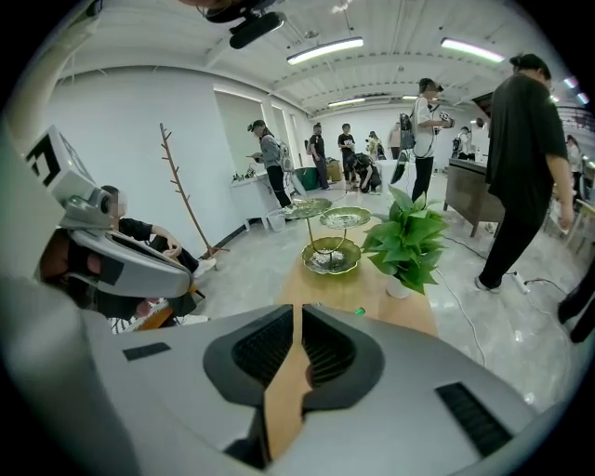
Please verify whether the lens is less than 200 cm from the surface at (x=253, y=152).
no
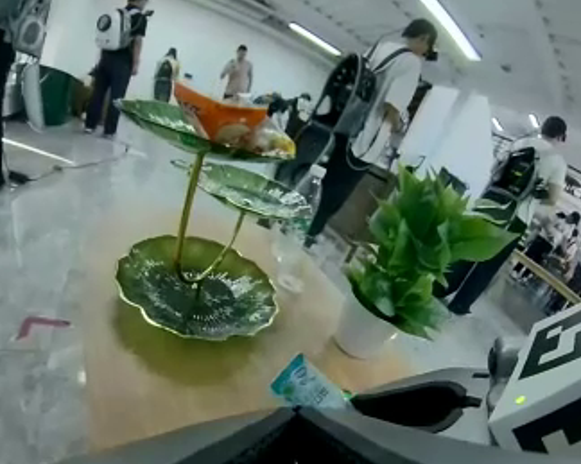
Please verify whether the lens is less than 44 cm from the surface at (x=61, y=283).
no
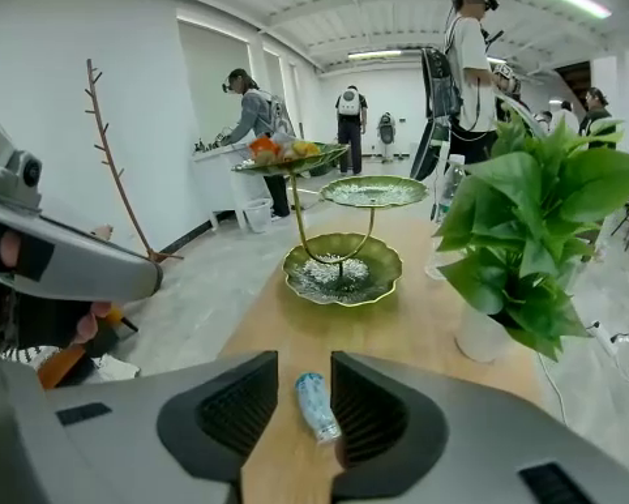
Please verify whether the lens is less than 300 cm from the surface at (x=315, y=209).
yes
